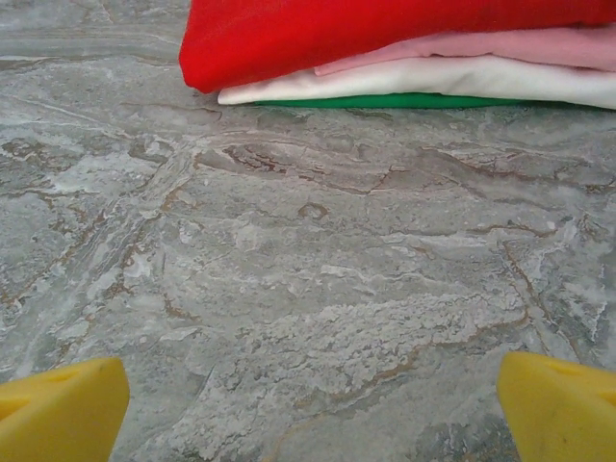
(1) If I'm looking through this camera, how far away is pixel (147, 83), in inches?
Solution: 10.2 in
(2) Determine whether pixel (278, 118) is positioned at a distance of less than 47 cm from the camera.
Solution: yes
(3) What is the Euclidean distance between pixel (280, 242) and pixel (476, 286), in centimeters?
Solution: 9.3 cm
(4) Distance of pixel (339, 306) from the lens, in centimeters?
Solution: 16.2 cm
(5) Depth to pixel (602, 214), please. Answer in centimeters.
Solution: 19.9 cm
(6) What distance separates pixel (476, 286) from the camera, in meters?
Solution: 0.170 m
